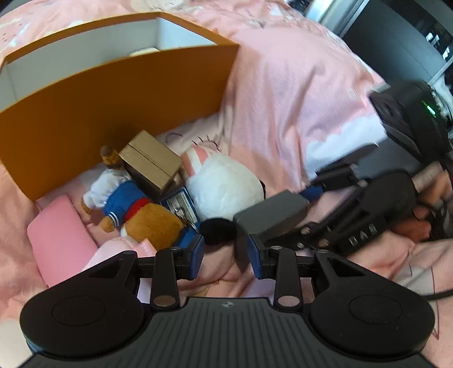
On screen, relative to the pink case seen at (x=63, y=245), is the orange box seen at (x=74, y=93) up or down?
up

Direction check: does moving the orange box seen at (x=74, y=93) to the white plush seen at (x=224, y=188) mean going left or right in the image?
right

Does the white plush come in narrower than 20 cm?
yes

Which horizontal direction does the pink case seen at (x=63, y=245) take toward the white plush in this image, right or left?
right

In the image, does the pink case seen at (x=63, y=245) appear up or down from the white plush?
down

Which way does the white plush need to move relative to the camera to reach the orange box seen at (x=74, y=93), farther or closer?
closer

